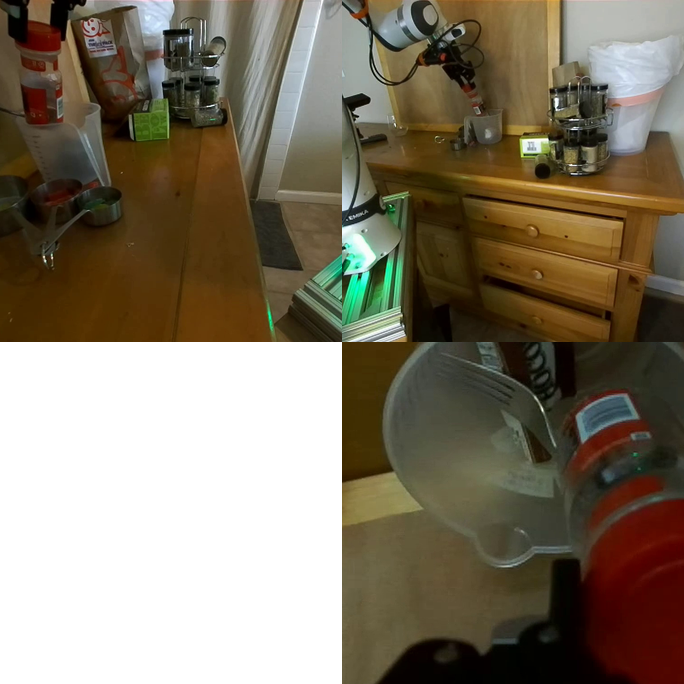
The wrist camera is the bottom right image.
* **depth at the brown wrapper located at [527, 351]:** 309 mm
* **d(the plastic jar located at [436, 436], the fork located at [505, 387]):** 42 mm
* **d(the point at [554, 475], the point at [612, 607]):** 214 mm
